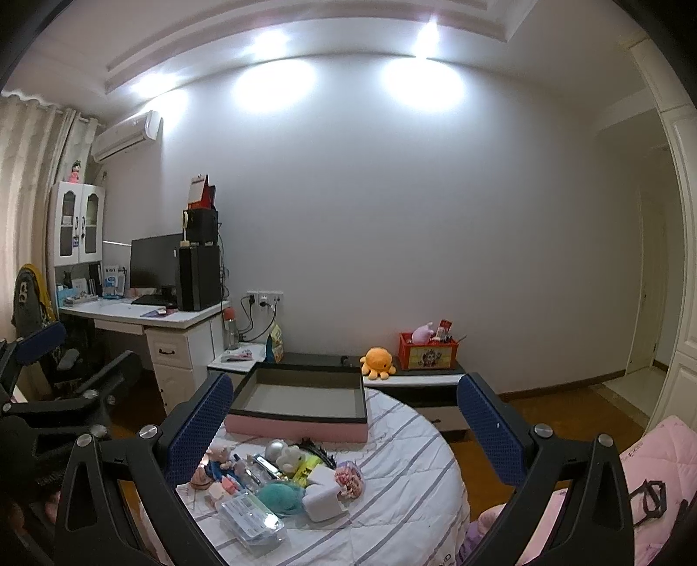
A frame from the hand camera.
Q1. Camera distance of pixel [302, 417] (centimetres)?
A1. The camera is 45.2 cm from pixel [302, 417].

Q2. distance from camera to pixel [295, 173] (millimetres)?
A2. Around 1539 mm.

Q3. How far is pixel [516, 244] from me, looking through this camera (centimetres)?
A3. Close to 154.0 cm.

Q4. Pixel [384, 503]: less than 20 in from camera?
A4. yes

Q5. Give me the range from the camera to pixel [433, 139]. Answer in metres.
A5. The depth is 1.457 m.

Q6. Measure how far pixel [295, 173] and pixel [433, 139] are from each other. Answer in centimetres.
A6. I'd say 92.0 cm.

